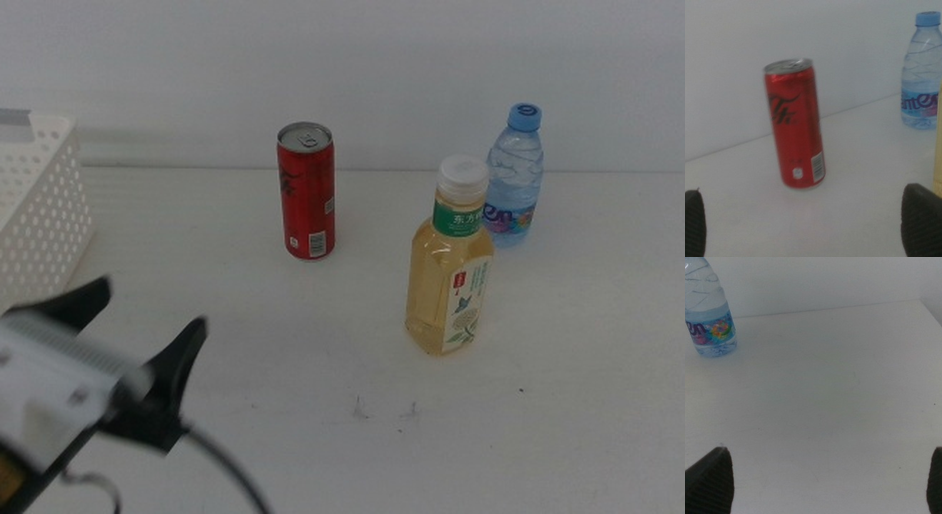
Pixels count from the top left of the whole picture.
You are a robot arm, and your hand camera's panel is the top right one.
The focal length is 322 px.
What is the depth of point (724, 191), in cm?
42.1
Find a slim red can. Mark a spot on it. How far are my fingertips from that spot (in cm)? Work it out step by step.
Where the fingertips would meet: at (805, 207), depth ≈ 11.9 cm
Slim red can: at (795, 123), depth ≈ 33.9 cm
Forward = object depth - fingertip depth = 33.9 - 11.9 = 22.0 cm
Right of the fingertips ≈ -0.3 cm
Down from the fingertips ≈ -3.6 cm
Straight-line distance = sqrt(forward^2 + right^2 + down^2) = sqrt(22.0^2 + (-0.3)^2 + (-3.6)^2) = 22.3 cm
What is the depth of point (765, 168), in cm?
45.4
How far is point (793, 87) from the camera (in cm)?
31.8
